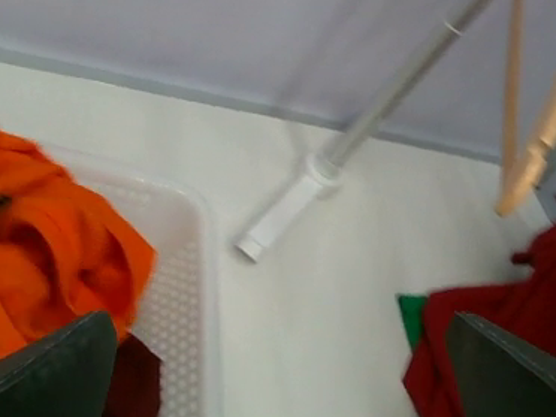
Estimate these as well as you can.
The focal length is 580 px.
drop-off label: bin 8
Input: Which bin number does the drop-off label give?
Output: Bin 8
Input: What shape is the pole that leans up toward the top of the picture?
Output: It is long, straight and thin, like a tube.
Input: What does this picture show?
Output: It shows a white surface seen from a gripper camera, with a white basket holding orange cloth, a pole on a white foot, and dark red fabric on the right.
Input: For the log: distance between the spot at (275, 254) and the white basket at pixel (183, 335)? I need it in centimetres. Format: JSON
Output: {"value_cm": 21.7}
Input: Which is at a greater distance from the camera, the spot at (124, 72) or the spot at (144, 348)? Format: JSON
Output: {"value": "spot at (124, 72)"}
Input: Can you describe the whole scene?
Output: A white plastic basket on the left holds bright orange fabric with something dark red beneath it. In the middle, a pale pole rises from a white foot on a light surface, with a plain greyish wall behind. Dark red cloth and a bit of green are on the right below some wooden pieces, and two dark gripper fingers reach in from the lower corners.
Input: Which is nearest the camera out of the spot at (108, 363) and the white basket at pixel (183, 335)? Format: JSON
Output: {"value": "spot at (108, 363)"}
